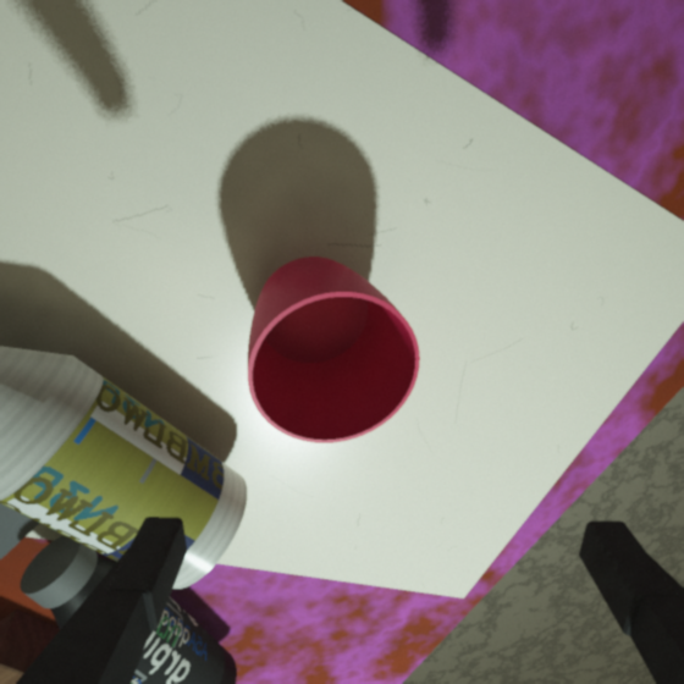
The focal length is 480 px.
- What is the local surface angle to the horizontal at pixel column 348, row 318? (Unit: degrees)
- 0 degrees.
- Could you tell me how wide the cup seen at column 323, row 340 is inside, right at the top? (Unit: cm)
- 5.8 centimetres.
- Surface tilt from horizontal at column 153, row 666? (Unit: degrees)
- 27 degrees.
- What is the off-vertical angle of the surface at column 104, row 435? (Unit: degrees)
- 33 degrees.
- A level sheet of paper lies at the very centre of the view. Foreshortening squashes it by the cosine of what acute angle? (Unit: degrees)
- 30 degrees.
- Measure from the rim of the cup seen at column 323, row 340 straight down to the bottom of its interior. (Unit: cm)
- 5.0 centimetres.
